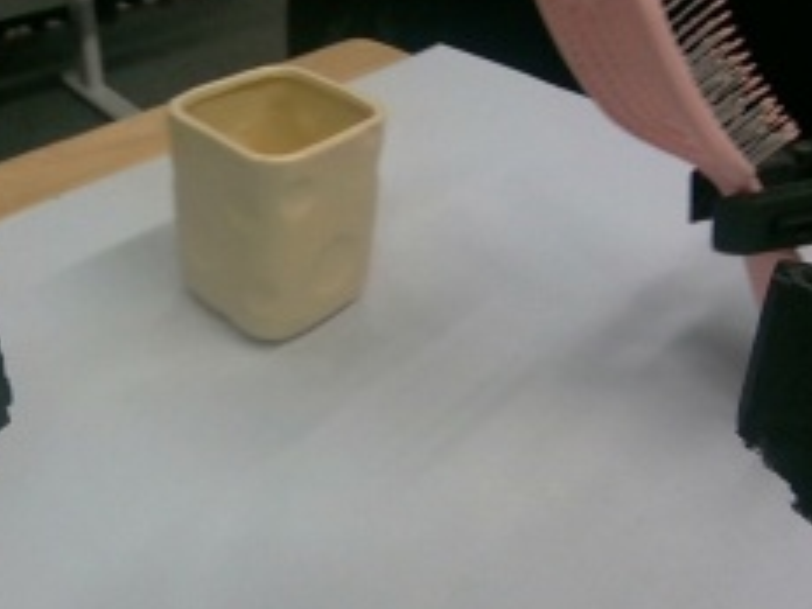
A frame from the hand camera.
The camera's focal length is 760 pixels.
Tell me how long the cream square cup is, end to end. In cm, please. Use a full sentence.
Lengthwise, the cream square cup comes in at around 13.8cm.

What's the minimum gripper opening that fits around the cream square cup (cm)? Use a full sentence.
The cream square cup is roughly 9.6cm across.

